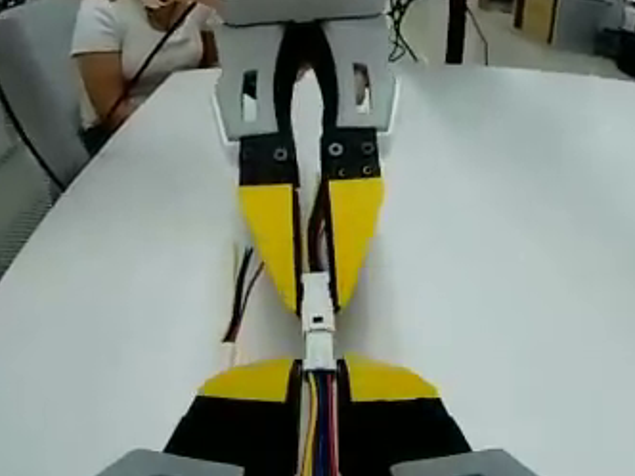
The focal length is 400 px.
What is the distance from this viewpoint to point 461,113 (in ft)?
1.350

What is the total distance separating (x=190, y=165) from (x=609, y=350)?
33.5cm

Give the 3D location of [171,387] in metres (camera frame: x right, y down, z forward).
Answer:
(-0.068, 0.072, 0.173)

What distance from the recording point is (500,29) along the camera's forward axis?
4.279 metres

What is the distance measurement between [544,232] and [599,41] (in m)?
5.363

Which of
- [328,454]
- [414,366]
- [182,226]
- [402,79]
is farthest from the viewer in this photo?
[402,79]

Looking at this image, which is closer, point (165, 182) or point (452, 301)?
point (452, 301)

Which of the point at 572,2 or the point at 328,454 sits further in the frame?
the point at 572,2

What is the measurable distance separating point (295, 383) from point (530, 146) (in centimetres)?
35.0

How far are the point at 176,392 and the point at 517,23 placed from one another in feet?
18.205

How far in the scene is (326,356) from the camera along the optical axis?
0.433 feet

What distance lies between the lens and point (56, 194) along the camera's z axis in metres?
0.307

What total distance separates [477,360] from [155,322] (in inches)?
6.53

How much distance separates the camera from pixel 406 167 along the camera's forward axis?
1.054ft

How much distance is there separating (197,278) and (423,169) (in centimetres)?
19.7

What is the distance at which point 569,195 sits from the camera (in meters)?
0.284

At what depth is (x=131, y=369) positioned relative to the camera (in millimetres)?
179

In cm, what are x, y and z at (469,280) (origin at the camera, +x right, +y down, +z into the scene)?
(8.8, 2.6, 22.4)

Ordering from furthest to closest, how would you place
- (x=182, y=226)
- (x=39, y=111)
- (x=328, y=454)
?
(x=39, y=111) → (x=182, y=226) → (x=328, y=454)

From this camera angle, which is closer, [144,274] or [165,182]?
[144,274]

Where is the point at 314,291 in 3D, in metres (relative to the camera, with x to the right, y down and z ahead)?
(-0.001, 0.020, 0.149)

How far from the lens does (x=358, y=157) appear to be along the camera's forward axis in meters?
0.160

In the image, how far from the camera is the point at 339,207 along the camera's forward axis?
0.157 metres
